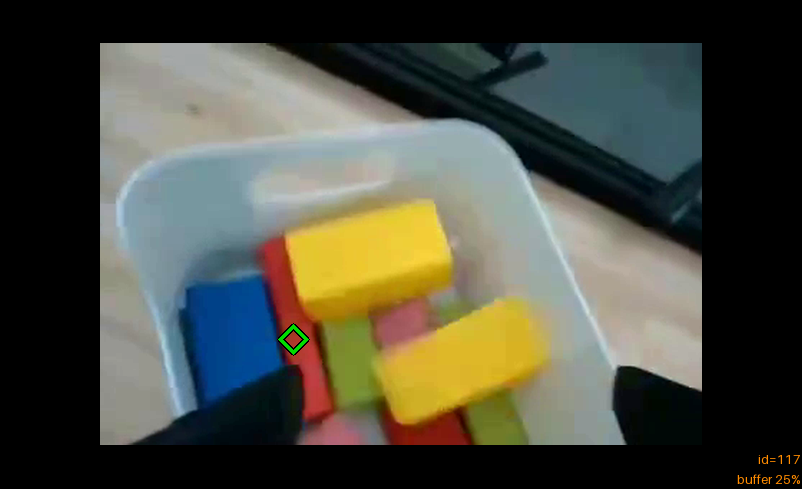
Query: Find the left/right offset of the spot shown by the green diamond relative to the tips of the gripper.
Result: left: 0.060 m
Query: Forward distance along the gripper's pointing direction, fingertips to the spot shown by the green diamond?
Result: 0.073 m
